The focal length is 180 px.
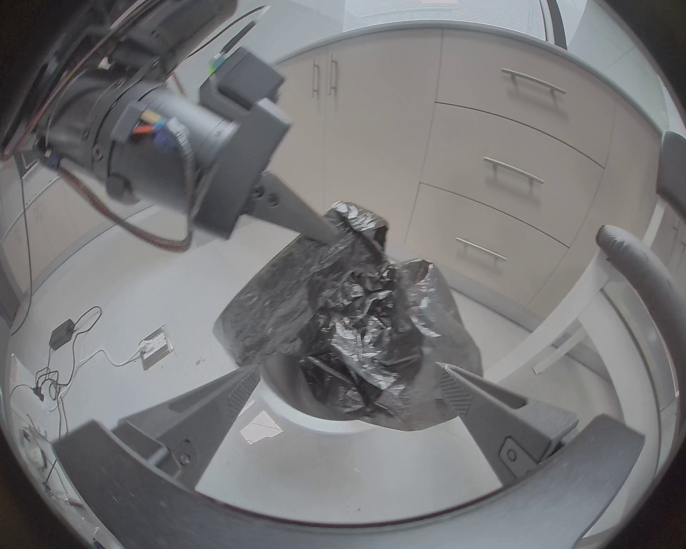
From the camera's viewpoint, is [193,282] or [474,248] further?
[193,282]

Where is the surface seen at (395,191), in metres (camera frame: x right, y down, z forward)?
(0.163, -0.265, 0.538)

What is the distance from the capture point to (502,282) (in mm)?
452

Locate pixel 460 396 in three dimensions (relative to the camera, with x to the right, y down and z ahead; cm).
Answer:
(5.0, 5.2, 6.2)

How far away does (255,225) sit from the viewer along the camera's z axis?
948 millimetres

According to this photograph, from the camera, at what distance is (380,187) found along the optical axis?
22.13 inches

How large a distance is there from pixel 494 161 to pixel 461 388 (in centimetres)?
49.1

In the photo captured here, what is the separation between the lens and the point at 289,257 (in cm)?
13.6

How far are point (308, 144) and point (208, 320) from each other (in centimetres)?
72.8

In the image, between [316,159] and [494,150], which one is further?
[316,159]

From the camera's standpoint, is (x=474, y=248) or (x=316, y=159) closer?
(x=474, y=248)

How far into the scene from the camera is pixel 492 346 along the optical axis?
45.3 centimetres

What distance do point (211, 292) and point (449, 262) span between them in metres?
0.808

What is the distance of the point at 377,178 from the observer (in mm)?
551

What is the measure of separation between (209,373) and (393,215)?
0.703 m

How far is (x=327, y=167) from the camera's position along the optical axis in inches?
25.38

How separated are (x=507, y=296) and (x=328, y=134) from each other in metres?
0.804

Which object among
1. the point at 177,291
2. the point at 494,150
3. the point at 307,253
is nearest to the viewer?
the point at 307,253

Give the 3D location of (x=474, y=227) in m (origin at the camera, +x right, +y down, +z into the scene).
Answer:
(0.365, -0.135, 0.440)

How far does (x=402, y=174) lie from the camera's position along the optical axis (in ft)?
1.628

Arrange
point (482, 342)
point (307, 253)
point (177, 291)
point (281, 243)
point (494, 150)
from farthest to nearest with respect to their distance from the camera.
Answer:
point (281, 243)
point (177, 291)
point (482, 342)
point (494, 150)
point (307, 253)

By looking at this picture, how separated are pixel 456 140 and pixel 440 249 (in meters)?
0.319

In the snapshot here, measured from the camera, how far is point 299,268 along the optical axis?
0.139 metres
